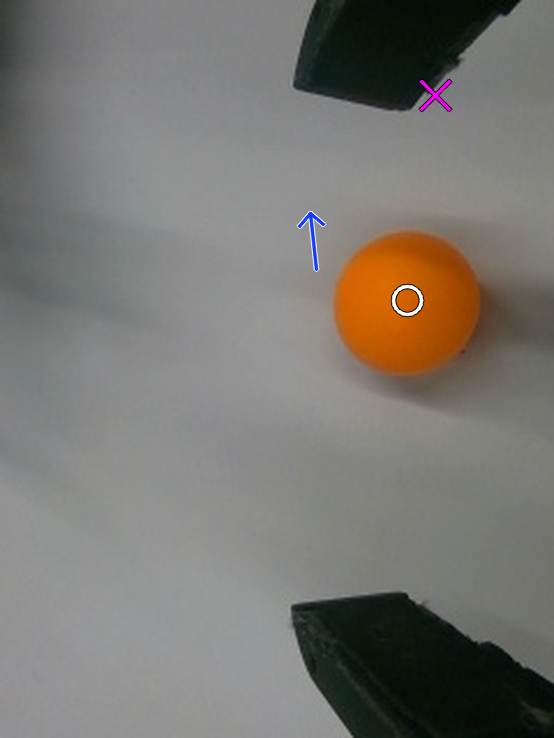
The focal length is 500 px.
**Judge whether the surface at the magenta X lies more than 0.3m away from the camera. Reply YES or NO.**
NO

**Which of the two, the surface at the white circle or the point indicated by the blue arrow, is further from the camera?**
point indicated by the blue arrow

